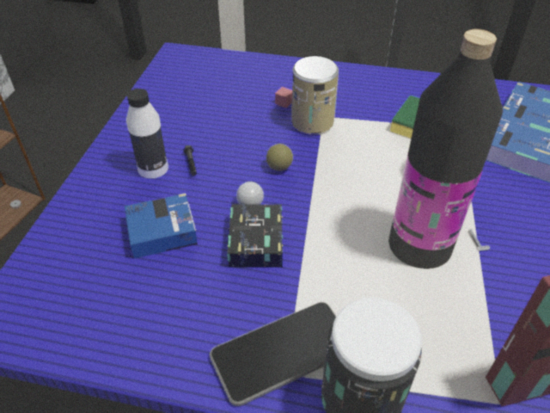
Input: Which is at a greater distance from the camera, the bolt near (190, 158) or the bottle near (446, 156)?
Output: The bolt
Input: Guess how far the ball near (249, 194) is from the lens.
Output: 0.776 m
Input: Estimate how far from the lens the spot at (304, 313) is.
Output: 0.664 m
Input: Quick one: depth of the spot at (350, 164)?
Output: 0.871 m
